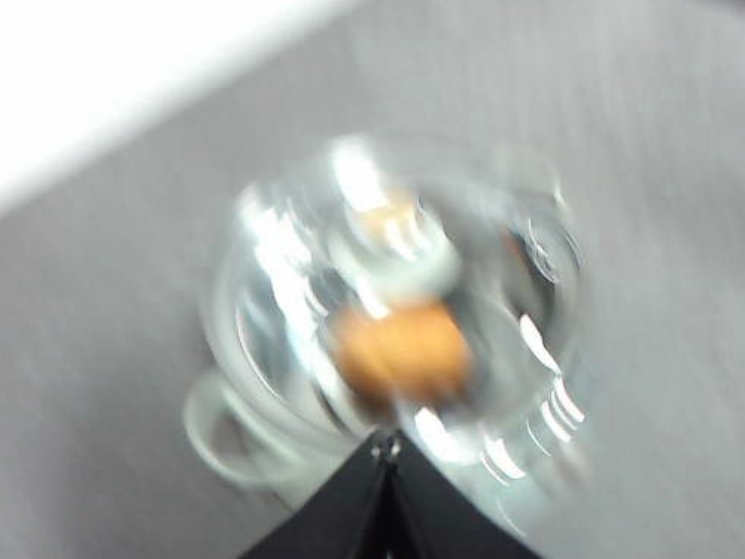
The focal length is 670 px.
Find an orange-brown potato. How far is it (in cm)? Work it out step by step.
Position in the image: (398, 349)
Edge pixels: (337, 365), (469, 347)
Apparent span = √((469 − 337)² + (365 − 347)²) = 133 px
True span ≈ 9.2 cm
Distance from the camera = focal length × true span / apparent span = 670 × 9.2 / 133 = 46.3 cm
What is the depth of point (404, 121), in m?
0.724
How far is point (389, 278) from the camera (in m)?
0.385
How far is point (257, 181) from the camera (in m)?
0.690
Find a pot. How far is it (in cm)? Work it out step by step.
Position in the image: (389, 315)
Edge pixels: (201, 321), (583, 321)
Apparent span = 583 − 201 = 382 px
True span ≈ 22.9 cm
Distance from the camera = focal length × true span / apparent span = 670 × 22.9 / 382 = 40.2 cm
